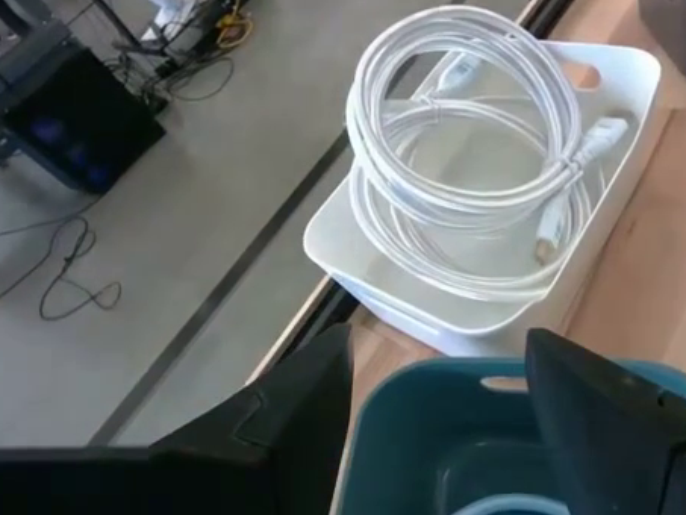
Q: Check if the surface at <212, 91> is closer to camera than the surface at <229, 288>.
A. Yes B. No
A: B
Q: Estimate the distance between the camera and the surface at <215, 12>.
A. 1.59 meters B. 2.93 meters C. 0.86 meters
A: B
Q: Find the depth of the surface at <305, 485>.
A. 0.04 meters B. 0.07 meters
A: B
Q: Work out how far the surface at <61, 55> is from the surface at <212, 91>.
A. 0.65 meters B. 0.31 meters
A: A
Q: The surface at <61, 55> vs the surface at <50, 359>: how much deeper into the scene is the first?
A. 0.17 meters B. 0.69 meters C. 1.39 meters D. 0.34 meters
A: D
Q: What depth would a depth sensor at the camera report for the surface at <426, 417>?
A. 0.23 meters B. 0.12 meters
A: A
